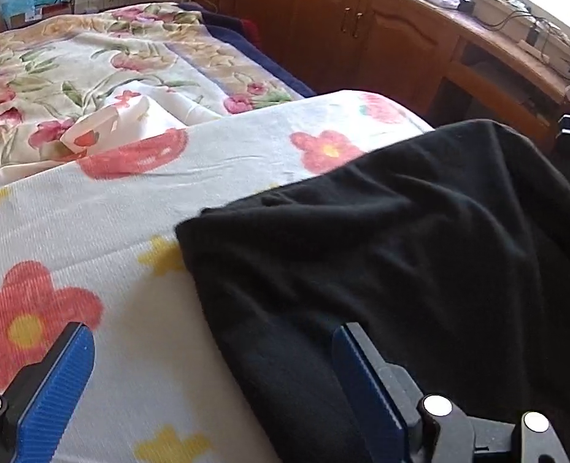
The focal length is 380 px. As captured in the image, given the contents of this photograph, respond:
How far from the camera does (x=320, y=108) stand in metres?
0.285

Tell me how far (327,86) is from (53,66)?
3.216 feet

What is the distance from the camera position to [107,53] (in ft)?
2.589

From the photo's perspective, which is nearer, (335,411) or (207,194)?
(335,411)

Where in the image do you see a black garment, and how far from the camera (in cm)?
[424,262], 18.0 cm

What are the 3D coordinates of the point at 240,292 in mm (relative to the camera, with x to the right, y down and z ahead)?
(-18, 25, 155)

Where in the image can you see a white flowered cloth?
(50, 286)

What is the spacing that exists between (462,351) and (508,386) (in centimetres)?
3.3

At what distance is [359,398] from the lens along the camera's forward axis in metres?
0.090

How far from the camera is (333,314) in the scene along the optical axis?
0.160 metres

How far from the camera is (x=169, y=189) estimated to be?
195mm

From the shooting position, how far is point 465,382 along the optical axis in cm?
15.0

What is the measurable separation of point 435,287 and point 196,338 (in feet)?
0.372

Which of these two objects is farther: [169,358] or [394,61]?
[394,61]

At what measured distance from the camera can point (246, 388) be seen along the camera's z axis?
0.135 metres

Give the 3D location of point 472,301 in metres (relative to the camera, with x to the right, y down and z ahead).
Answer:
(0.093, 0.033, 0.168)

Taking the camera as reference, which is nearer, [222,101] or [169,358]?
[169,358]

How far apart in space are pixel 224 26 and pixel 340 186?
3.413 ft

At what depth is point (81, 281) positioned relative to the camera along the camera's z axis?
0.148m
